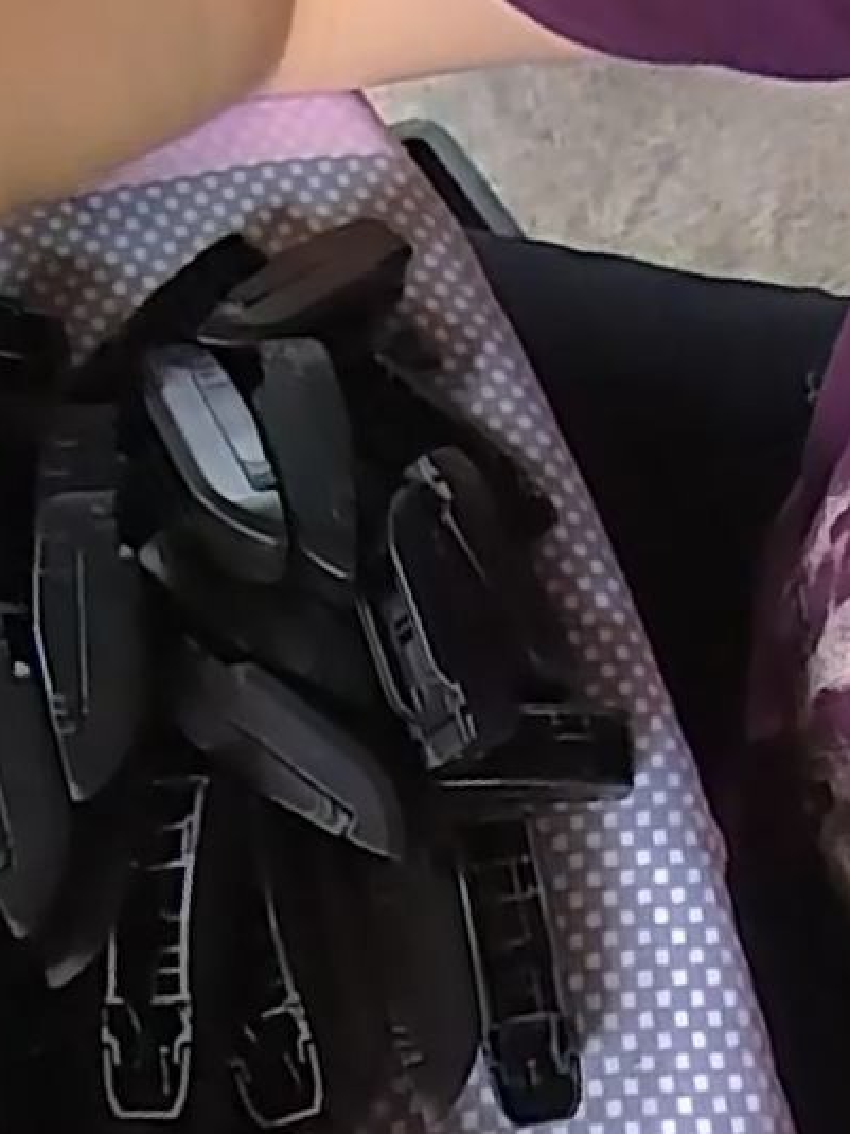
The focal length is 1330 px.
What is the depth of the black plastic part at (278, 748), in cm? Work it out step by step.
Edges: (178, 669), (405, 836)
Actual span ≈ 5.0 cm
Span in pixels = √((405 − 178)² + (836 − 669)²) = 282 px
Depth = focal length × actual span ÷ span in pixels = 1330 × 5.0 ÷ 282 = 23.6 cm
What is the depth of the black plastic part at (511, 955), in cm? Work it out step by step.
Edges: (484, 823), (547, 1122)
Actual span ≈ 5.8 cm
Span in pixels = √((547 − 484)² + (1122 − 823)²) = 306 px
Depth = focal length × actual span ÷ span in pixels = 1330 × 5.8 ÷ 306 = 25.2 cm
